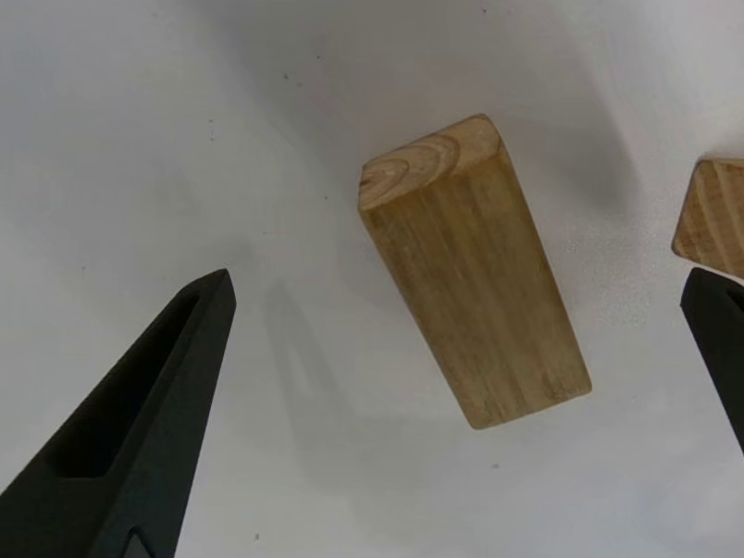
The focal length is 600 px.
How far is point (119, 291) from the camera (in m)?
0.15
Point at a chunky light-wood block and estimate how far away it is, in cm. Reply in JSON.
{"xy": [440, 205], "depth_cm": 10.8}
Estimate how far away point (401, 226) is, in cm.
11.0
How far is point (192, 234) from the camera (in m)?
0.14
